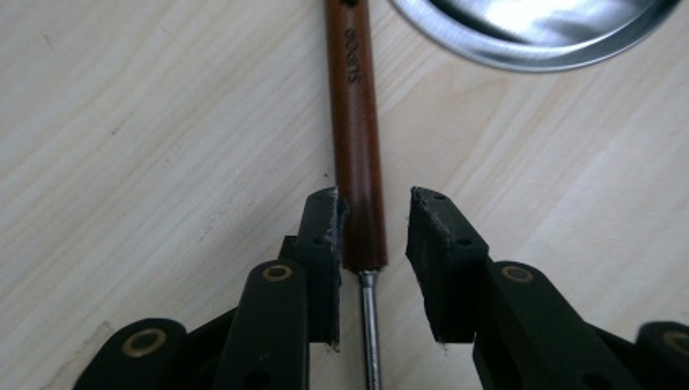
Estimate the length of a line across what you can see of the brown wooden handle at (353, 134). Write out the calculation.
Physical span ≈ 1.6 cm
Endpoints: (334, 136), (376, 133)
Span in pixels = √((376 − 334)² + (136 − 133)²) = 42 px
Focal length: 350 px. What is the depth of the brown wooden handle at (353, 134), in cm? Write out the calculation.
Distance = focal length × physical span / span in pixels = 350 × 1.6 / 42 = 13.3 cm
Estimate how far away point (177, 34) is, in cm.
14.9
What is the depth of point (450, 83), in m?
0.146
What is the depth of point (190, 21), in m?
0.150
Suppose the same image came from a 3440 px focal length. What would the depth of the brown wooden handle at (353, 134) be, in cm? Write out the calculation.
Distance = focal length × physical span / span in pixels = 3440 × 1.6 / 42 = 131.0 cm
